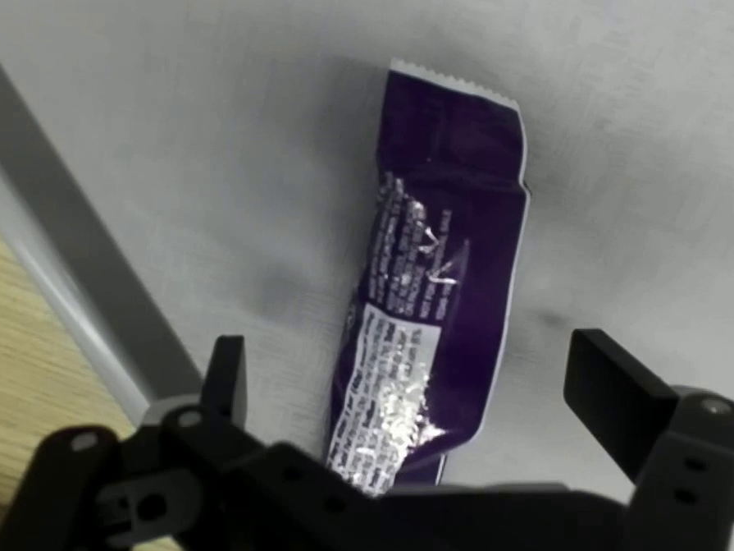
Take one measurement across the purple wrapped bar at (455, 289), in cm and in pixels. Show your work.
Real span ≈ 3.8 cm
Endpoints: (362, 273), (509, 299)
Span in pixels = √((509 - 362)² + (299 - 273)²) = 149 px
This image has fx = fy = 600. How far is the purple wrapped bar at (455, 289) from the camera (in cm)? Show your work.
Distance from the camera = focal length × real span / span in pixels = 600 × 3.8 / 149 = 15.3 cm
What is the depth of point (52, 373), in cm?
19.3
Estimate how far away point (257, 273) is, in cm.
17.8
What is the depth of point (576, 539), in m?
0.087
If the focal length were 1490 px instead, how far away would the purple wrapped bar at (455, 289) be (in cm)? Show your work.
Distance from the camera = focal length × real span / span in pixels = 1490 × 3.8 / 149 = 38.0 cm
